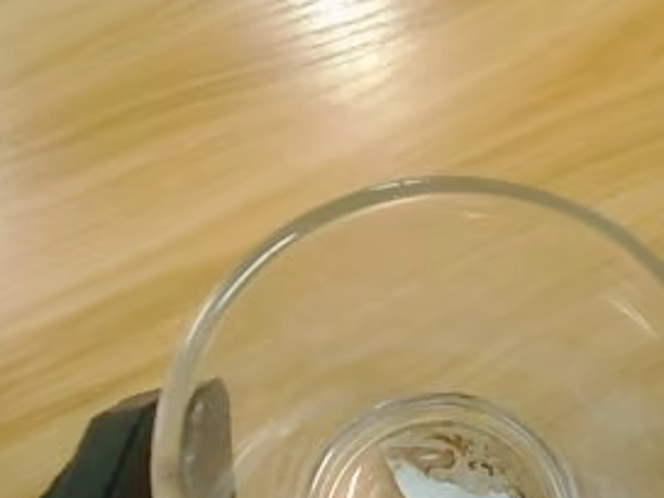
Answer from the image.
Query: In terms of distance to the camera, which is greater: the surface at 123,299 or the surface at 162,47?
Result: The surface at 162,47.
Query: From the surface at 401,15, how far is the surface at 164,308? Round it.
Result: Approximately 4 inches.
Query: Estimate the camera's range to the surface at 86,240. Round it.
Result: Approximately 8 inches.
